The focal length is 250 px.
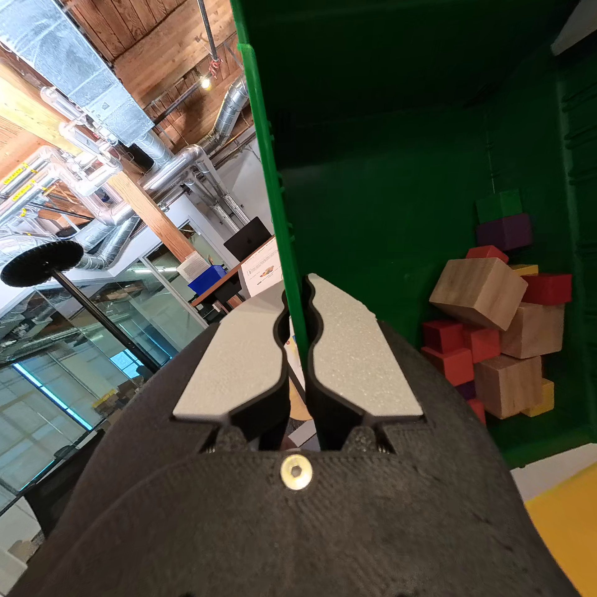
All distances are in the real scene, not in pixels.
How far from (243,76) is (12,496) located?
654.8 cm

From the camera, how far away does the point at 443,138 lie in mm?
193

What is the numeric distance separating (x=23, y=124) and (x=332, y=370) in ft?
9.401

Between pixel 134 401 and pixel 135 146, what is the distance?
12.763 ft

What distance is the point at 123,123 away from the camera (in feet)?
6.429

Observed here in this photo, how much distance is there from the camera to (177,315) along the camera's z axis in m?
4.592

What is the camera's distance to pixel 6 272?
1335mm

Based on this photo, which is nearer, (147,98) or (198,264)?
(198,264)

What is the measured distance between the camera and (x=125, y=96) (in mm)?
1775

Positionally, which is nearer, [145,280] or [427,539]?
[427,539]

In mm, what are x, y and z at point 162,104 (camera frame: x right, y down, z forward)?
(-1719, -2440, 3158)

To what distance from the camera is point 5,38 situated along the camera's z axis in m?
1.153

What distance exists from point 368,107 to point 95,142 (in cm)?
260.0

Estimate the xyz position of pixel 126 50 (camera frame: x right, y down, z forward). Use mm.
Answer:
(-1633, -2349, 2373)

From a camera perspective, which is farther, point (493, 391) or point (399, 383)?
point (493, 391)

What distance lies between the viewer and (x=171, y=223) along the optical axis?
2.615m

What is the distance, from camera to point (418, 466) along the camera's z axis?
0.053m

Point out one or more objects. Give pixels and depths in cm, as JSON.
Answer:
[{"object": "cubes", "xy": [494, 326], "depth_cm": 17.6}]
